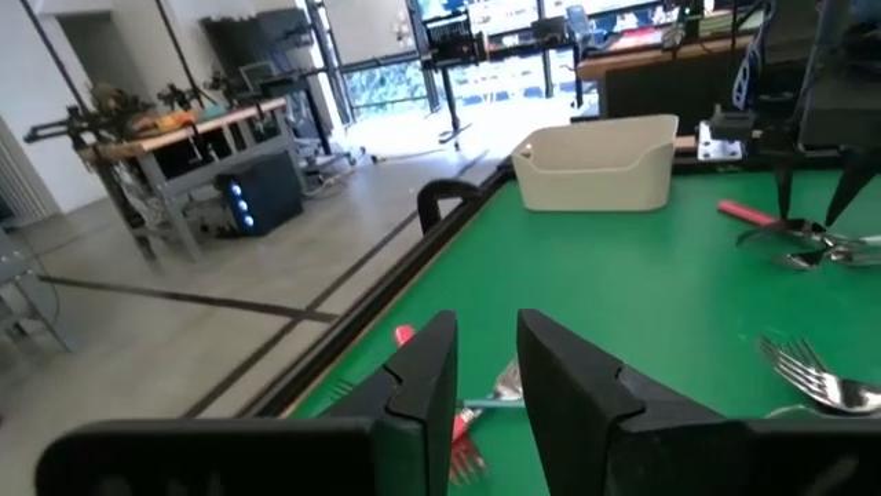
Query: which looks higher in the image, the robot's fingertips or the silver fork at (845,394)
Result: the robot's fingertips
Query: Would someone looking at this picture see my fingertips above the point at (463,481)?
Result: yes
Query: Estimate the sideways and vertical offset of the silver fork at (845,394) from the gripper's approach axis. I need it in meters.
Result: 0.214 m to the right, then 0.104 m down
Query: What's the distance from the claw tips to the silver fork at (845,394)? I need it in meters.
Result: 0.262 m
